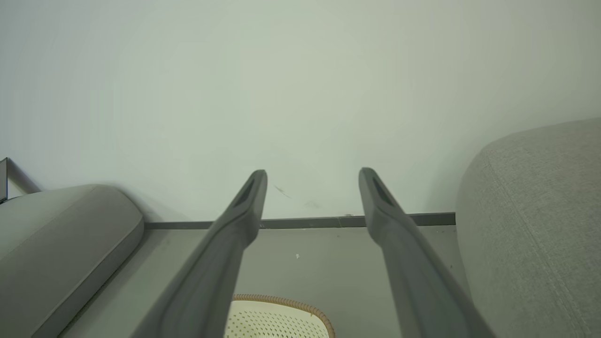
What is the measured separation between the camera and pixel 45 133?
0.91 m

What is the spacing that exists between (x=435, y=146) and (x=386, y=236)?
0.50m

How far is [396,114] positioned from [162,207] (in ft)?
3.22

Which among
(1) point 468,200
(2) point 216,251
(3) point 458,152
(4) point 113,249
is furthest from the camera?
(4) point 113,249

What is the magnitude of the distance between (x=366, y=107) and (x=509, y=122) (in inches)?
10.41

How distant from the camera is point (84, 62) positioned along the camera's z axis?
63.1 cm

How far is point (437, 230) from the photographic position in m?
0.61

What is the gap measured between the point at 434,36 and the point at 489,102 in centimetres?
16.1

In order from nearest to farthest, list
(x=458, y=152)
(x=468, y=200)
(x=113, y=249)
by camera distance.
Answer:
(x=468, y=200) → (x=458, y=152) → (x=113, y=249)

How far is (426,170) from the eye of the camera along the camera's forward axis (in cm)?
53.8

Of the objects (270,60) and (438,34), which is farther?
(270,60)

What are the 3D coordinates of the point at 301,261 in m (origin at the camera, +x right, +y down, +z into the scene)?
(0.003, 0.279, 0.689)

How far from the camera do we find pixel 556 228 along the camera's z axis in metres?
0.21

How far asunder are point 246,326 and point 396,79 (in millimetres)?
617

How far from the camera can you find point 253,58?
501mm

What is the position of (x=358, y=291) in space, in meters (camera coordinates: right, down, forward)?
(0.141, 0.301, 0.563)

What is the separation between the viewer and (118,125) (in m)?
0.75

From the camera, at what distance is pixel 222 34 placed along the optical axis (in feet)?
1.60

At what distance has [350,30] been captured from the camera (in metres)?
0.42

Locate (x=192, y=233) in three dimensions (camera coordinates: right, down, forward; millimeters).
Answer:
(-464, 283, 994)

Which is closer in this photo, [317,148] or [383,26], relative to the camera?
[383,26]

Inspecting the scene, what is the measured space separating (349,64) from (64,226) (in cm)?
101.9

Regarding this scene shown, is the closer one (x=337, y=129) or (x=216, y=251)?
(x=216, y=251)
